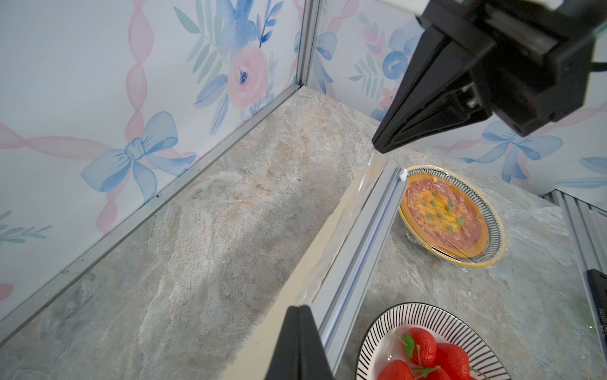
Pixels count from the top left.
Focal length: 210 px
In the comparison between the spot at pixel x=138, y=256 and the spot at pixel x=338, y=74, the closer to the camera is the spot at pixel x=138, y=256.
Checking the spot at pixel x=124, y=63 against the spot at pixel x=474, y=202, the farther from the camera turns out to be the spot at pixel x=474, y=202.
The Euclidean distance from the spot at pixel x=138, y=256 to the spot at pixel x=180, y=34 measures 301 millimetres.
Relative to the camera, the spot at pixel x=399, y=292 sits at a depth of 331 millimetres.
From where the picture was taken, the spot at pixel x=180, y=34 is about 301 millimetres away.
